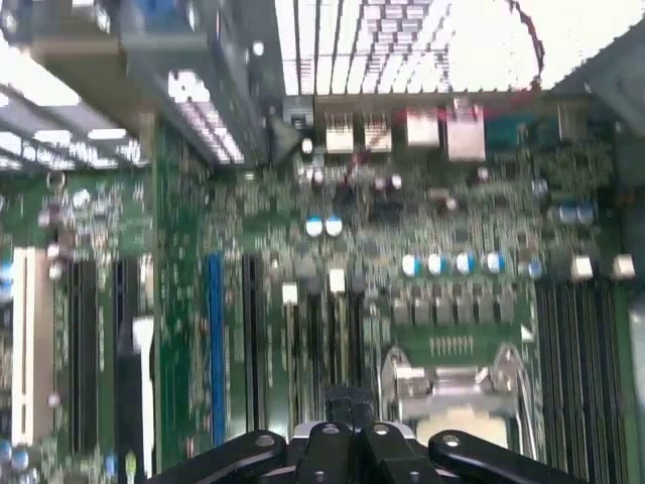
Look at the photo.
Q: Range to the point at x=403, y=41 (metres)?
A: 0.127
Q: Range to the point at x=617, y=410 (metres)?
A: 0.194
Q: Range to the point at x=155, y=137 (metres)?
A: 0.128
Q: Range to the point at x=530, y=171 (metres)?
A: 0.202
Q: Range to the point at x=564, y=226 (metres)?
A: 0.201
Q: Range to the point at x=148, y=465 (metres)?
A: 0.122
